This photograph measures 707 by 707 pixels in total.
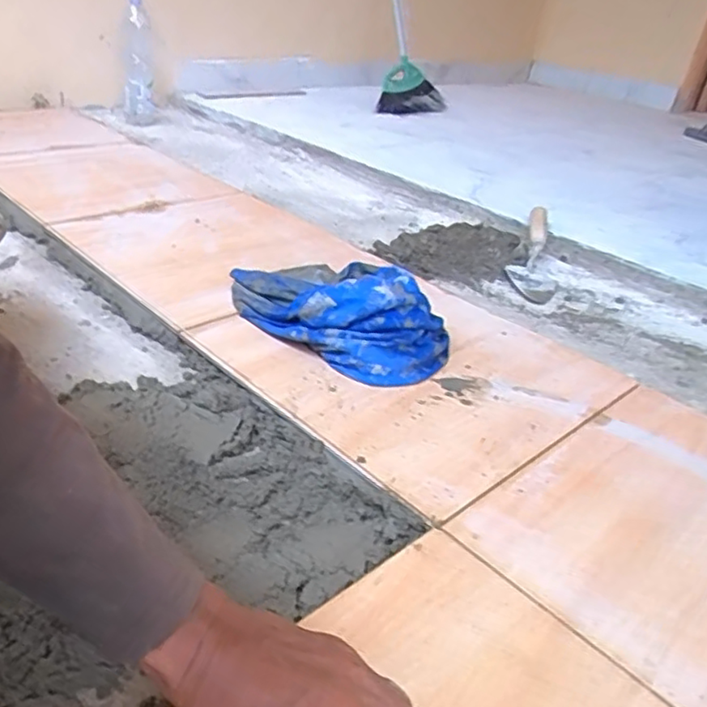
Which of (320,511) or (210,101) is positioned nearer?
(320,511)

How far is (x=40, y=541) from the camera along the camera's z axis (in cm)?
28.7

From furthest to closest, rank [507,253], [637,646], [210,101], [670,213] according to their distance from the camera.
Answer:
[210,101] → [670,213] → [507,253] → [637,646]

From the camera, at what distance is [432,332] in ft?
2.503

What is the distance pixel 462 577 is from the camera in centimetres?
49.3

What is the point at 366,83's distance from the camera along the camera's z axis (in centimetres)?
230.4

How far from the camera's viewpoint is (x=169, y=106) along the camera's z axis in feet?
6.421

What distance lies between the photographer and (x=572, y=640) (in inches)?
18.22

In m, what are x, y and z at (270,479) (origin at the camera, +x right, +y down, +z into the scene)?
(-0.078, 0.118, 0.585)

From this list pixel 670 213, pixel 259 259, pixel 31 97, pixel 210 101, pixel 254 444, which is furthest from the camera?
pixel 210 101

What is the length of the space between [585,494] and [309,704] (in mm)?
398

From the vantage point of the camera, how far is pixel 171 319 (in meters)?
0.787

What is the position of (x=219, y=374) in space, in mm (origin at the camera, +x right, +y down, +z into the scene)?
(-154, 24, 719)

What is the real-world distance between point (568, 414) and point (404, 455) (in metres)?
0.214

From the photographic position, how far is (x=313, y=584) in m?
0.491

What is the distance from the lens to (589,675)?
439 mm

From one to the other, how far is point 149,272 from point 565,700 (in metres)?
0.726

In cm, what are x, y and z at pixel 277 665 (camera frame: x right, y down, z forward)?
(-3.8, 15.3, 30.7)

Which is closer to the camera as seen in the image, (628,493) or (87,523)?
(87,523)

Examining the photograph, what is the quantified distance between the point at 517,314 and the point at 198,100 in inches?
55.70

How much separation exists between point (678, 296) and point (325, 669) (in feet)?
3.203

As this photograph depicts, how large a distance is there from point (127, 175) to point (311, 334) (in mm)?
761

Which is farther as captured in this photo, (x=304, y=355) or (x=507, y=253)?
(x=507, y=253)
